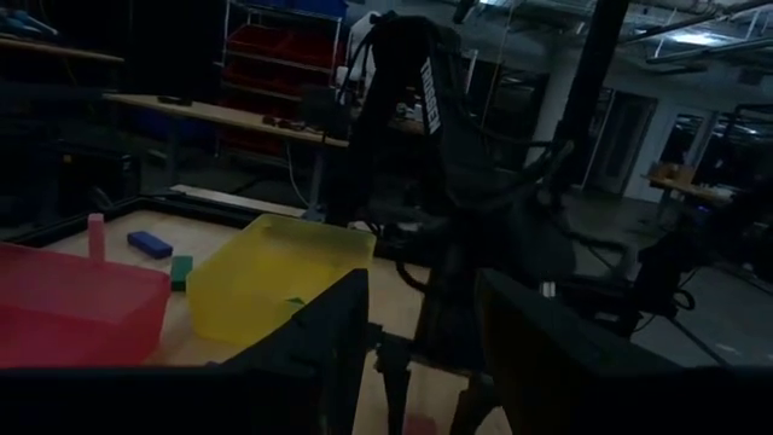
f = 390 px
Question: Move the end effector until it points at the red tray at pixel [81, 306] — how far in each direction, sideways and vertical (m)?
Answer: 0.324 m left and 0.160 m down in the tool frame.

